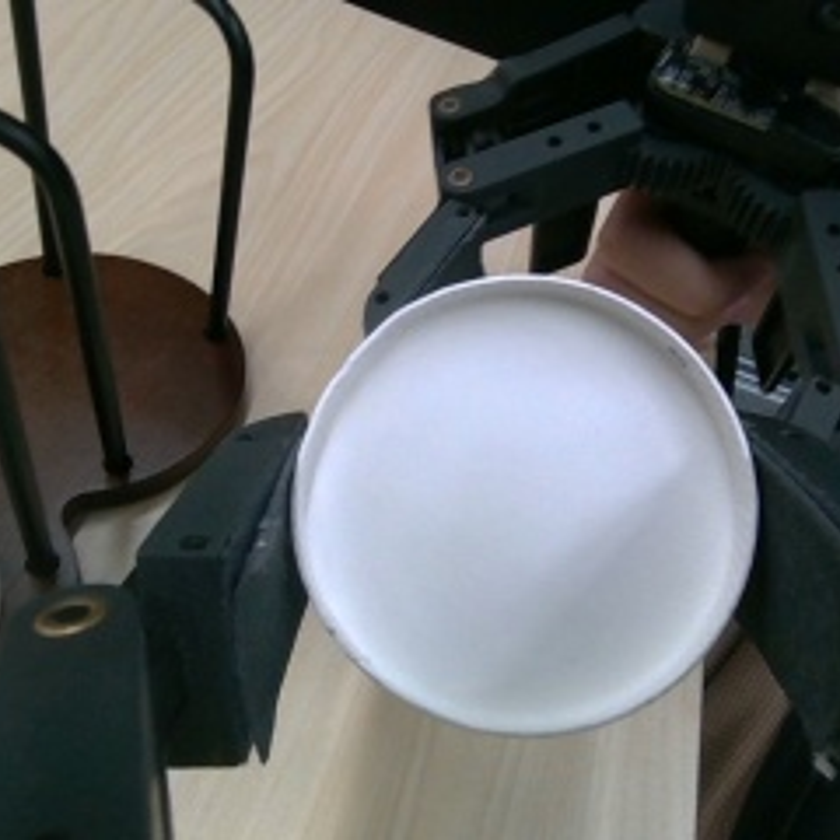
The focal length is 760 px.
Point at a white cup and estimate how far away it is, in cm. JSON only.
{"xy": [526, 495], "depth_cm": 8.5}
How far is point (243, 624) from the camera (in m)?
0.072
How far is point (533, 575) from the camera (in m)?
0.084
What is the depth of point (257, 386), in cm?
28.1
